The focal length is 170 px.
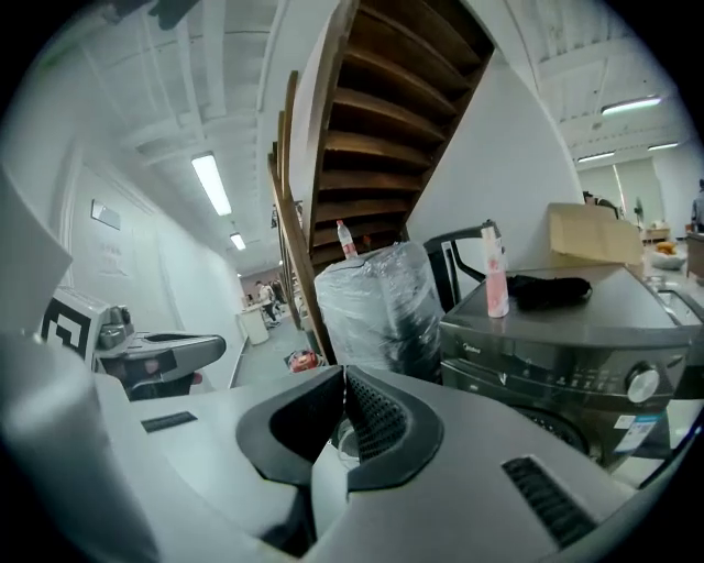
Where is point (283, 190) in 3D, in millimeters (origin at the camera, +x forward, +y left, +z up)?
(1313, 607, 820)

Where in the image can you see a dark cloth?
(549,290)

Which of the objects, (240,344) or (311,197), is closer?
(311,197)

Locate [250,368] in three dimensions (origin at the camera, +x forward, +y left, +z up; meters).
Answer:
(2.041, 1.474, -1.272)

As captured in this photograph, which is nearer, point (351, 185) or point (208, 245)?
point (351, 185)

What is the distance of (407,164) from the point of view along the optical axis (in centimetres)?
122.6

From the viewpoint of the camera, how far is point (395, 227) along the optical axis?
1.93 m

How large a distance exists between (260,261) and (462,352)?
4.71 metres

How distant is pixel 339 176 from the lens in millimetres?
1094

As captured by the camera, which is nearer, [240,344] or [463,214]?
[463,214]

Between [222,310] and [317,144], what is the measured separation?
287.6 cm

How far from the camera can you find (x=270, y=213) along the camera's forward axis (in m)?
2.92

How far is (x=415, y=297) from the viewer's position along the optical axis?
0.76m

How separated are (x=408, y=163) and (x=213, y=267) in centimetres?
338.0

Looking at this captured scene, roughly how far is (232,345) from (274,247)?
9.317 feet

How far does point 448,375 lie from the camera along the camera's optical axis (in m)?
0.42

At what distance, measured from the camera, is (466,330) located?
34.5cm

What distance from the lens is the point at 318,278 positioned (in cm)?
103.3
